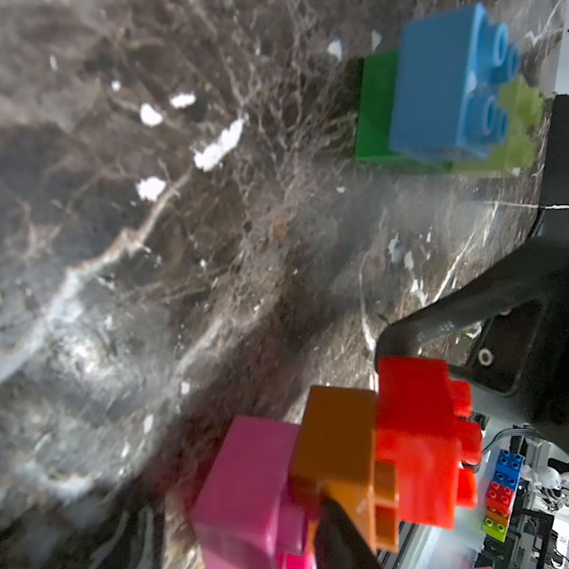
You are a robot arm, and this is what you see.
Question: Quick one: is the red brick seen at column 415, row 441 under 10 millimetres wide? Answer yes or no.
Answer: No.

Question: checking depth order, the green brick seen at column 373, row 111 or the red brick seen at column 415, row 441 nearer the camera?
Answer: red brick

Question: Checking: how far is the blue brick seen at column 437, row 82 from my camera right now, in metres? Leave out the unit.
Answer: 0.103

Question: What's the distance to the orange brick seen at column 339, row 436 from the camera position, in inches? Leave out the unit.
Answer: 3.9

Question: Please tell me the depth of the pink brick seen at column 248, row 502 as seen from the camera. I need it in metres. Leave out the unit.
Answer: 0.092

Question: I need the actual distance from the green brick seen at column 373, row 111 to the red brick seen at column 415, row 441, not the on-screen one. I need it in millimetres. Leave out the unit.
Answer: 100

